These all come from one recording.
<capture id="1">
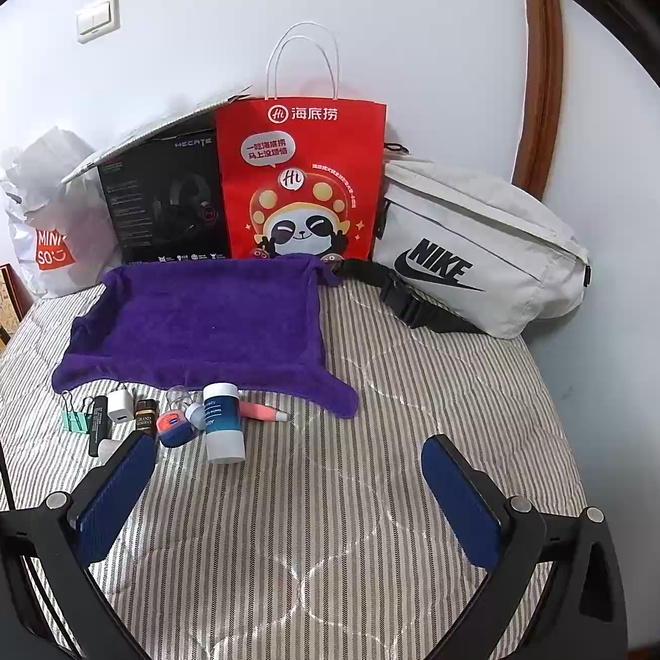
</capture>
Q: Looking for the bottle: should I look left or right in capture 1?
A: Left
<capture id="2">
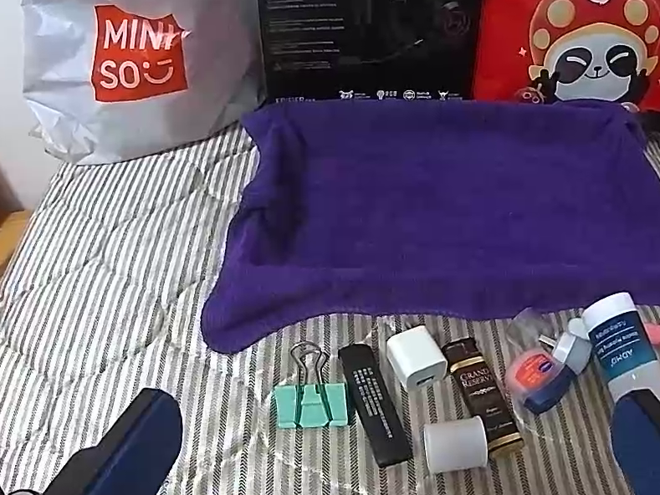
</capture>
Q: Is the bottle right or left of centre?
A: Right
